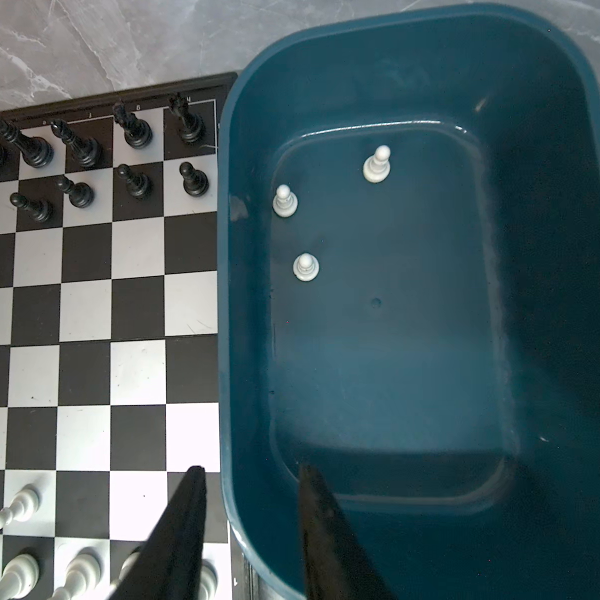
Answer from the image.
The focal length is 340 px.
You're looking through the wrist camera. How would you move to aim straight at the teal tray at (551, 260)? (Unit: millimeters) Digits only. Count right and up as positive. [147, 27]
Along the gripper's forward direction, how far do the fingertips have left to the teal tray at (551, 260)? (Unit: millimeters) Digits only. 88
